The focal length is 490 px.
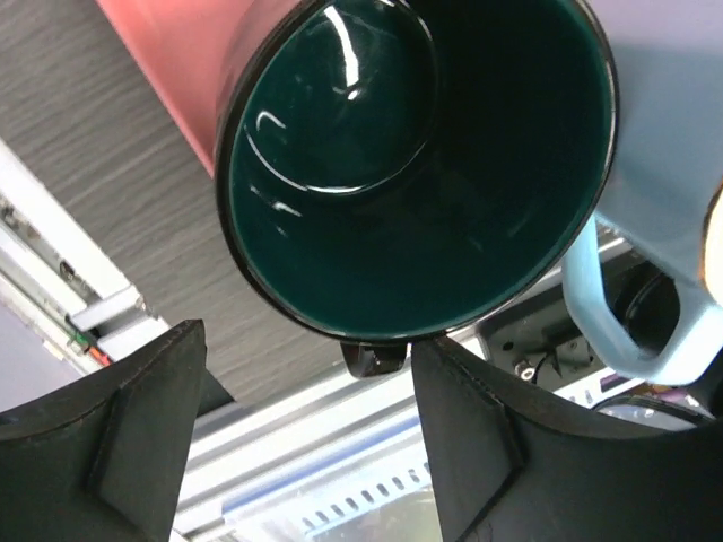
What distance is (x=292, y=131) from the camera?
6.81 inches

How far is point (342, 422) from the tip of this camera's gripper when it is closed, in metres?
0.146

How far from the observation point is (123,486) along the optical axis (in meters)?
0.083

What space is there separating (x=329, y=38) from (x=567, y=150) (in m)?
0.086

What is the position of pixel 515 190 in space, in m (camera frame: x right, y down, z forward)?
(0.043, -0.023, 0.141)

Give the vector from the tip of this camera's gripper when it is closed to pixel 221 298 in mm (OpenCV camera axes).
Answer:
(-45, -6, 64)

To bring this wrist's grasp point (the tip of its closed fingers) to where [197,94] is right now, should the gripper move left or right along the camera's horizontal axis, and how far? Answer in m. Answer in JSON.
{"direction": "left", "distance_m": 0.038}

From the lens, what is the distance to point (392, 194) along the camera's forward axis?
7.15 inches

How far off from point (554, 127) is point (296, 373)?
0.173 m

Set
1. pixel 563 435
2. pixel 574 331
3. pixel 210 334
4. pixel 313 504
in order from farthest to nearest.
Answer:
1. pixel 313 504
2. pixel 574 331
3. pixel 210 334
4. pixel 563 435

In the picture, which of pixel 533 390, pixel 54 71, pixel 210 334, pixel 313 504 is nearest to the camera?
pixel 533 390

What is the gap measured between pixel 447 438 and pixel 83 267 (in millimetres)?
173

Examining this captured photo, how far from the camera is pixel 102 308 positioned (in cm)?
21.7

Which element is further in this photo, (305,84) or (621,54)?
(305,84)

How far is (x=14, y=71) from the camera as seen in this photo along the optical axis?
0.476ft

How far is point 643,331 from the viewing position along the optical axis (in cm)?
25.9

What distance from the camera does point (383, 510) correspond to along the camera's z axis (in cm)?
33.7

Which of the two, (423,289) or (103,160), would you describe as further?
(103,160)

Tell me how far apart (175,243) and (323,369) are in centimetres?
10.3

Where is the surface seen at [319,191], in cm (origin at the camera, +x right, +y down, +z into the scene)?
(-1.6, -3.0, 18.5)

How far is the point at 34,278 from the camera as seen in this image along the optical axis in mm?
200

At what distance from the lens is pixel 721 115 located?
0.092 m

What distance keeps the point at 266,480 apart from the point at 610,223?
9.60 inches

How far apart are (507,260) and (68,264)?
0.181m

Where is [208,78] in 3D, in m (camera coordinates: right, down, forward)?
(-0.051, -0.064, 0.159)

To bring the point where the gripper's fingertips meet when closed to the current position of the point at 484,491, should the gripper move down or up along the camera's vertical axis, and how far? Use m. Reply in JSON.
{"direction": "down", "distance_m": 0.020}
